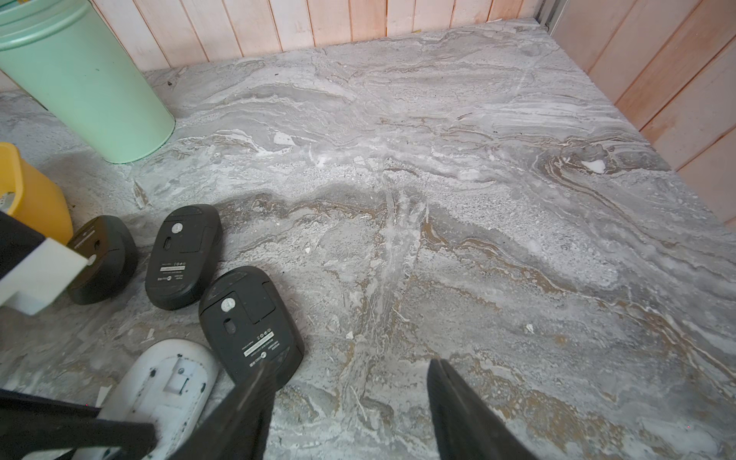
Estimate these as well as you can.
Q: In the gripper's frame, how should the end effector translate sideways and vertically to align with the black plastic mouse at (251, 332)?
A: Move the gripper 0.078m to the left and 0.066m down.
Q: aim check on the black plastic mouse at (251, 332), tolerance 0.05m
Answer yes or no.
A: No
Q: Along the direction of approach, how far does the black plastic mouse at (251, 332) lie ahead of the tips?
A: Around 0.078m to go.
